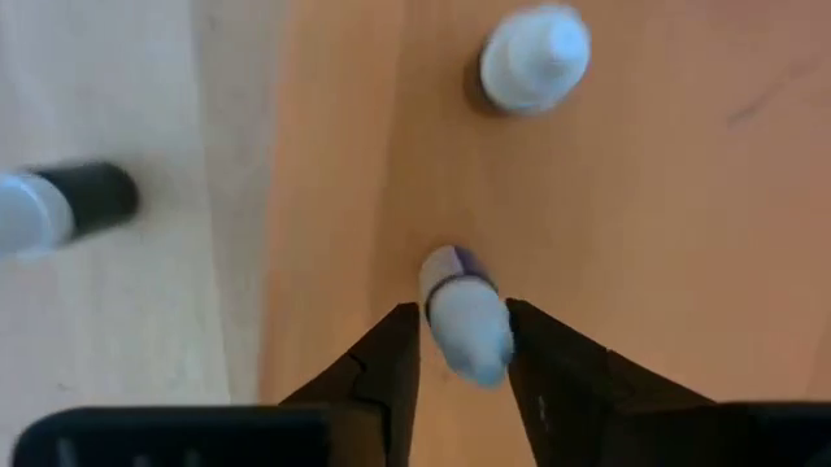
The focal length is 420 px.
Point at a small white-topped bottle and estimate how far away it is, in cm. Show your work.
Pixel: (464, 315)
Endpoints: (432, 336), (501, 299)
Size in the image = √((501 − 432)² + (336 − 299)²) = 78 px
True size ≈ 1.7 cm
Depth = focal length × true size / size in the image = 420 × 1.7 / 78 = 9.2 cm
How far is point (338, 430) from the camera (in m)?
0.038
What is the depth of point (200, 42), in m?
0.106
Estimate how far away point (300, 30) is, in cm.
10.7
